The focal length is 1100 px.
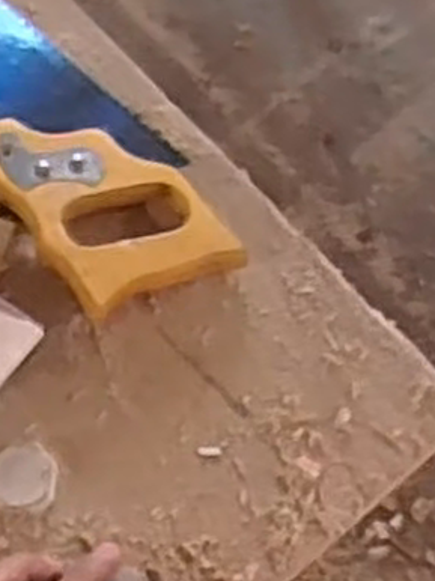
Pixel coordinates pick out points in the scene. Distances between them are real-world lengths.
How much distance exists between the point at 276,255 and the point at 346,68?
1.017 m

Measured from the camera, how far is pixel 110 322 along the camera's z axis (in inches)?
23.43

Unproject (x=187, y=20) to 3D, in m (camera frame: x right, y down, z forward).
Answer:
(-0.044, -0.393, 1.606)

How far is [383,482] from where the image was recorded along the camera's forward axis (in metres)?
0.568

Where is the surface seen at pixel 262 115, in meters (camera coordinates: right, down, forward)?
(0.063, -0.245, 1.545)

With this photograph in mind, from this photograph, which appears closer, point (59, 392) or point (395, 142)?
point (59, 392)

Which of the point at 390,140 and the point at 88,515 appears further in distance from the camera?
the point at 390,140

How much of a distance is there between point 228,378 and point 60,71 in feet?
0.710

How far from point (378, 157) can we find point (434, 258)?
0.185m

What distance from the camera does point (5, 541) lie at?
0.545 meters

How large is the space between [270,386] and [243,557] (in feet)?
0.302

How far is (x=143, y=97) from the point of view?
0.652 metres

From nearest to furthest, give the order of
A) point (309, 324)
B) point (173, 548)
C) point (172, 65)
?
point (173, 548) < point (309, 324) < point (172, 65)

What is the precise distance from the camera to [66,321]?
597mm

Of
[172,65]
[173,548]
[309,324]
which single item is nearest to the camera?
[173,548]

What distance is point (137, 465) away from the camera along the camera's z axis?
567 millimetres

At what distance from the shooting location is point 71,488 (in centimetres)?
56.1

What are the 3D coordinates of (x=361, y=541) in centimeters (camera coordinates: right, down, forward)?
(17.3, 30.1, 131.6)

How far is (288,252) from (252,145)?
3.039 feet

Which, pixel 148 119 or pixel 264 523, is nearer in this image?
pixel 264 523

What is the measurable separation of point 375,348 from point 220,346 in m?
0.084

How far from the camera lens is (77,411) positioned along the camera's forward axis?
58.0 cm

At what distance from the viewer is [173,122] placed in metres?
0.646
